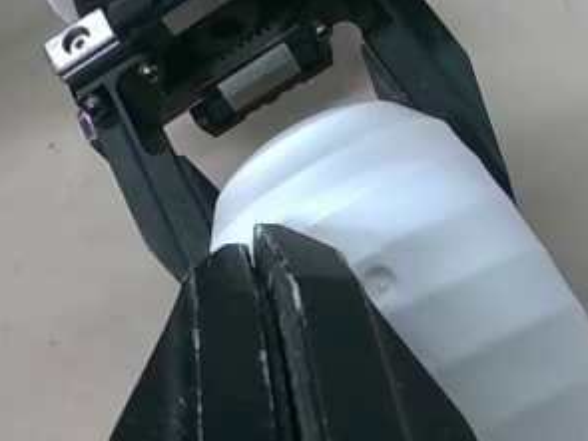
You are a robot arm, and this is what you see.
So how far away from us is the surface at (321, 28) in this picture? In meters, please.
about 0.166 m

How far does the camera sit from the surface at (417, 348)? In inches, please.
about 3.8 in

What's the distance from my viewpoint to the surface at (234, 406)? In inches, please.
about 2.5 in

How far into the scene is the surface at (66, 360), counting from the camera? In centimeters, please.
about 21.7 cm

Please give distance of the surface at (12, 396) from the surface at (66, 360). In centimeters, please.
about 2.0 cm

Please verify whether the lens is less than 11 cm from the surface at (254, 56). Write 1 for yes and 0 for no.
0

